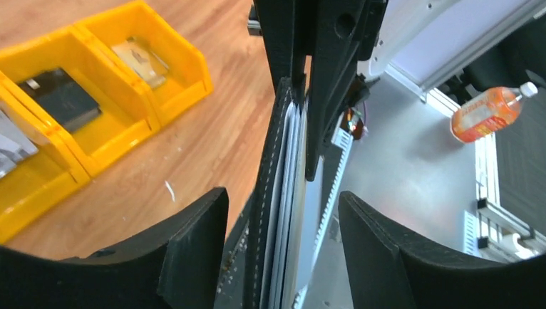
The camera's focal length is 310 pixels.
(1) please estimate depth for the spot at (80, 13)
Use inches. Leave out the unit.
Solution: 21.1
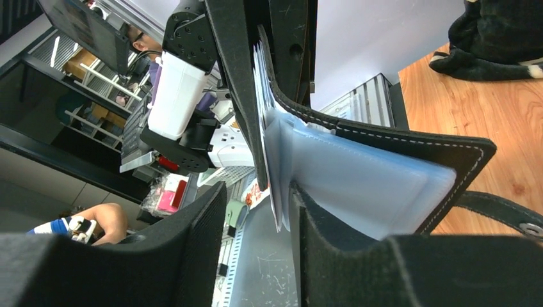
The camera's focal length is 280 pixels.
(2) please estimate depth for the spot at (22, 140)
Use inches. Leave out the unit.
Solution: 130.6
